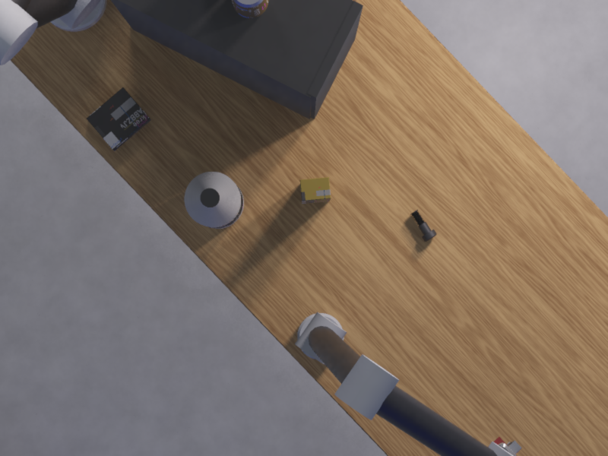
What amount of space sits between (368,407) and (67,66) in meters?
1.062

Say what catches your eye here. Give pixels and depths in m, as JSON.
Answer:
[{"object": "box", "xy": [118, 118], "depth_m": 3.435}, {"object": "bolt", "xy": [423, 226], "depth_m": 3.440}]

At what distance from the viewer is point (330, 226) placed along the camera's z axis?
3.461 metres

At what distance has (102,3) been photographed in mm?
3431

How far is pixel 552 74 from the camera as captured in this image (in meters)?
4.415

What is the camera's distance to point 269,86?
10.423 ft

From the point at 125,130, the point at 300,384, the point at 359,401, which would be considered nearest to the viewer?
the point at 359,401

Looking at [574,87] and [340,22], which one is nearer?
[340,22]

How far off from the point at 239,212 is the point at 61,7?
0.443 metres

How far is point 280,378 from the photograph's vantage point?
440.5 cm

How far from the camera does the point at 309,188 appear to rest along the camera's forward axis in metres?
3.279

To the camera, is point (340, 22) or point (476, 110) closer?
point (340, 22)

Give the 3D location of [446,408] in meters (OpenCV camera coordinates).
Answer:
(0.242, 0.307, 3.456)

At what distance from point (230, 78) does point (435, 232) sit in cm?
43.6

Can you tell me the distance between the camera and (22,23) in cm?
304.1

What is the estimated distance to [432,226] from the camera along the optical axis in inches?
136.25

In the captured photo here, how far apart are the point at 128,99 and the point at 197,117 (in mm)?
122

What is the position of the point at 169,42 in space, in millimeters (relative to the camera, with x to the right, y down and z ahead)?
(-219, -303, 3316)
